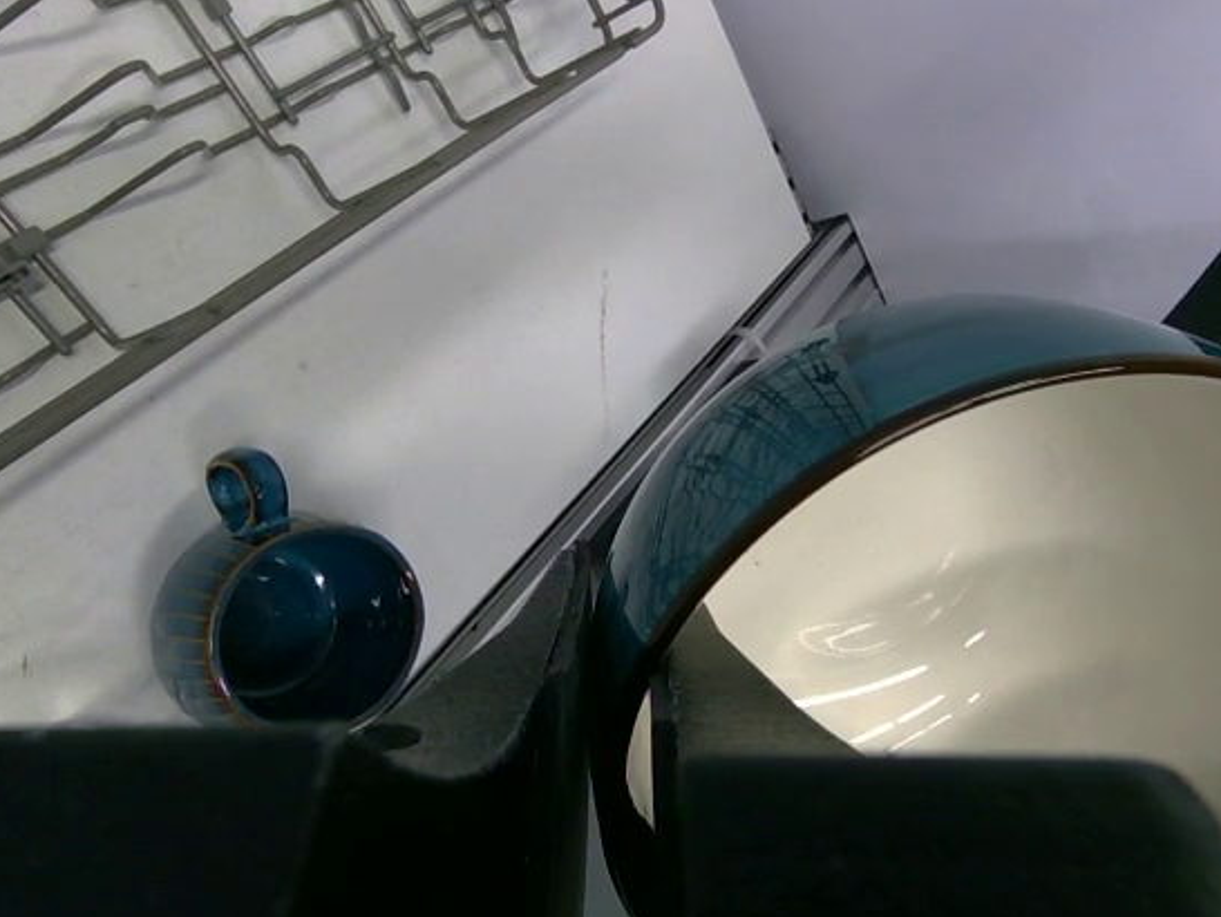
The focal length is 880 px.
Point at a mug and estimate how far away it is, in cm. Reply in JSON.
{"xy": [289, 618], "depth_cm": 34.4}
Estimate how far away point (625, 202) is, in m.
0.519
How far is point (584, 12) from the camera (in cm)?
49.8
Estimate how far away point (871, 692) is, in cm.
17.0
